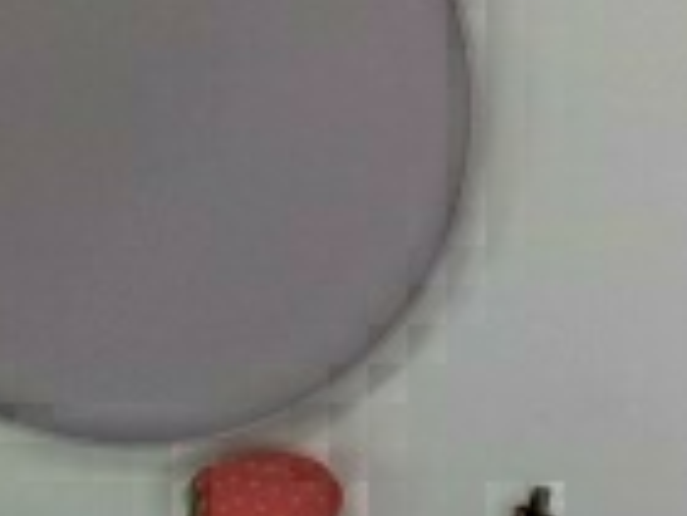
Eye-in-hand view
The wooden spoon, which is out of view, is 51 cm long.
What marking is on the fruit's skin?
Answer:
small pale specks
Taking 200 mm as the threshold, is the strawberry seen at (262, 513) beyond it from the camera? Write 1 for yes and 0 for no.
Answer:
1
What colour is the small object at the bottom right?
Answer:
black or very dark
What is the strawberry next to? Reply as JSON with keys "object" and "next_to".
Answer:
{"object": "strawberry", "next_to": "large grey rounded object"}
Compute the depth of pixel (645, 144) in camera coordinates. No need to be exact.
Answer:
From the look of it, pixel (645, 144) is 505 mm from the camera.
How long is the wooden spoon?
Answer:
The wooden spoon is 51 cm long.
